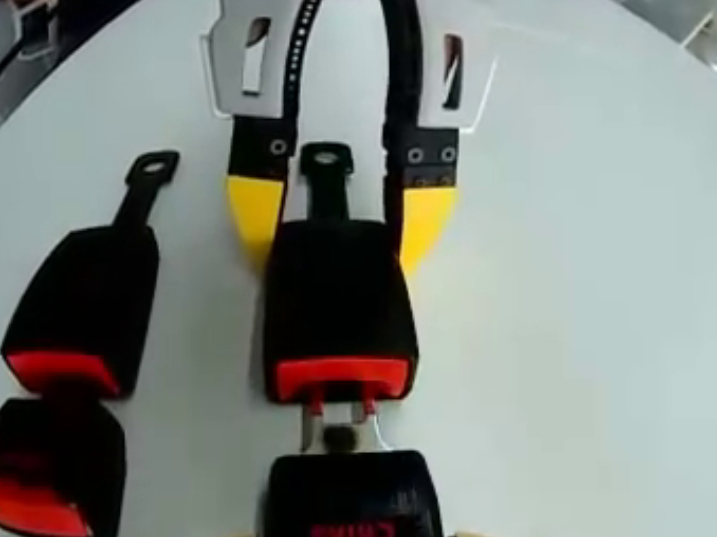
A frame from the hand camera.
Checking: how far is the spot at (197, 531) from my camera right now? Answer: 118 mm
how far the spot at (72, 41) from the spot at (540, 163) Answer: 1393 mm
Give the depth of the spot at (586, 22) relative to the camera. Answer: 596 mm
From the camera, how far is the spot at (570, 275)? Answer: 214 mm
